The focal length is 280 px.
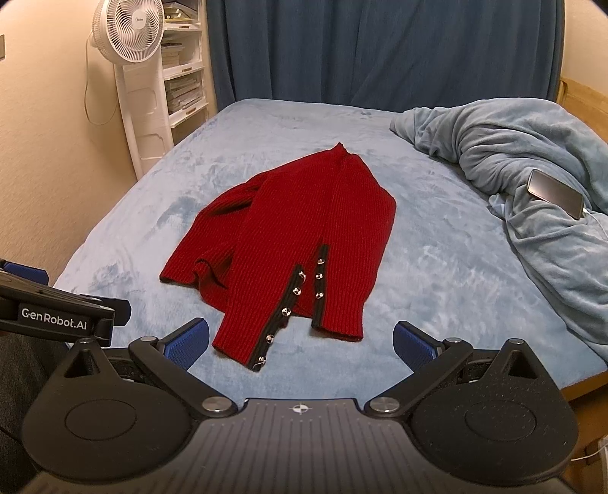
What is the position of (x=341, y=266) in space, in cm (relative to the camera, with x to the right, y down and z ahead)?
(6.4, 1.7, 45.7)

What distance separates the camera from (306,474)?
0.038 m

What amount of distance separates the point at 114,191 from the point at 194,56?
2.800 ft

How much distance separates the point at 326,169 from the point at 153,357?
65.5 cm

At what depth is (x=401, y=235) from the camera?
1.844 ft

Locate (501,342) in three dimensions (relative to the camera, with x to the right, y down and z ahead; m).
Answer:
(0.325, 0.142, 0.365)

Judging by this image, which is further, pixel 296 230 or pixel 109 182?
pixel 109 182

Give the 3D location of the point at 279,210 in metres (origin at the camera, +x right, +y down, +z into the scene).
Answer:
(-0.042, -0.085, 0.531)

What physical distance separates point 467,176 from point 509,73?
104.1 cm

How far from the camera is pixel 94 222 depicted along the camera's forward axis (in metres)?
0.984

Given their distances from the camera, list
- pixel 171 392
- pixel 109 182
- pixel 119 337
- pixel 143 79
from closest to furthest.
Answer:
pixel 171 392, pixel 119 337, pixel 143 79, pixel 109 182

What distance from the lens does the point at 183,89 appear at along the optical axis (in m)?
1.177

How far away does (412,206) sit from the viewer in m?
0.649

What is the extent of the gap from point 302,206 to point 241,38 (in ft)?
4.045

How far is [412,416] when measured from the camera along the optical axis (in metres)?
0.053

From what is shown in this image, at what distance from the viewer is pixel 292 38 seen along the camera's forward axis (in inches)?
44.90

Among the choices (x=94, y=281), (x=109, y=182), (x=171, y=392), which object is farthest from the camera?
(x=109, y=182)

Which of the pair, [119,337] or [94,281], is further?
[94,281]

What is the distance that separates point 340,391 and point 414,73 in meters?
1.507

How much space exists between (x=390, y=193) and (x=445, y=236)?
190 millimetres

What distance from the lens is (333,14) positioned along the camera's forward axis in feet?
3.446

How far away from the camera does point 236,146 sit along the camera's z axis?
89.6 centimetres

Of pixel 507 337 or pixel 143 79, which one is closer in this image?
pixel 507 337
